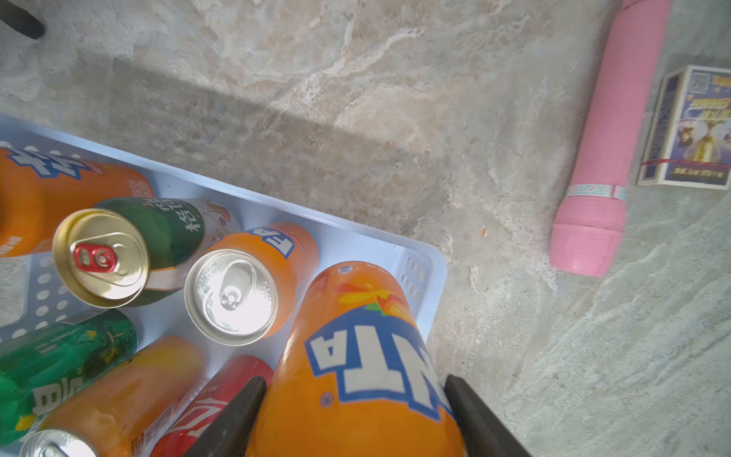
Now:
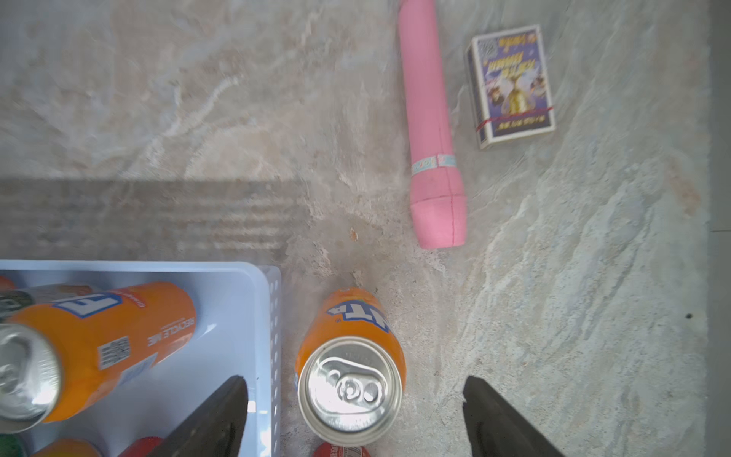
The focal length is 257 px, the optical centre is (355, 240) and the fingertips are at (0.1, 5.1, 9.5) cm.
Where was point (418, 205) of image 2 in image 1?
[572, 228]
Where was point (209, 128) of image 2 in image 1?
[372, 78]
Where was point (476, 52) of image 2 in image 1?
[685, 83]
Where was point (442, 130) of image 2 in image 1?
[627, 161]
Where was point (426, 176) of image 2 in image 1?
[593, 202]
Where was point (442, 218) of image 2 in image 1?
[596, 249]
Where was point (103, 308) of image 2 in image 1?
[290, 250]
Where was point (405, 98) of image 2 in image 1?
[589, 110]
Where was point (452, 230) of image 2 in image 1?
[601, 262]
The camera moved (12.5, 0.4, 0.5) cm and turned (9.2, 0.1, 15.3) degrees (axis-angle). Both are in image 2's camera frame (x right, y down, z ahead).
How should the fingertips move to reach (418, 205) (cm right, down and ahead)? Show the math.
In image 1: (572, 228)
Lens distortion: small
Corrected for the turn = (572, 228) rotated by (-9.2, -0.1, -15.3) degrees = (563, 213)
Parallax in x = 563 − 418 = 145 px
Pixels from centre = 563 − 355 = 208 px
Depth = (focal length × move right − pixels from centre × move ahead) / parallax = (257 × 12.5 − 208 × 0.5) / 145 = (3212.5 − 104) / 145 = 3108.5 / 145 = 21.4 cm
Right of the camera ≈ 5.3 cm
Down from the camera ≈ -2.7 cm
From the fingertips = (right, down, depth) − fingertips = (5.3, -2.7, 21.4) − (0.1, 5.1, 9.5) = (5.2, -7.8, 11.9) cm
Between the fingers? no
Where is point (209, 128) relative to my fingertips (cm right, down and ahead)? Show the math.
In image 1: (372, 78)
Lens distortion: small
Corrected for the turn = (372, 78) rotated by (-9.2, -0.1, -15.3) degrees = (336, 132)
Parallax in x = 336 − 209 = 127 px
Pixels from centre = 336 − 355 = -19 px
Depth = (focal length × move right − pixels from centre × move ahead) / parallax = (257 × 12.5 − (-19) × 0.5) / 127 = (3212.5 − (-9.5)) / 127 = 3222 / 127 = 25.4 cm
Right of the camera ≈ -14.4 cm
Down from the camera ≈ -10.4 cm
From the fingertips = (right, down, depth) − fingertips = (-14.4, -10.4, 25.4) − (0.1, 5.1, 9.5) = (-14.5, -15.5, 15.9) cm
Between the fingers? no
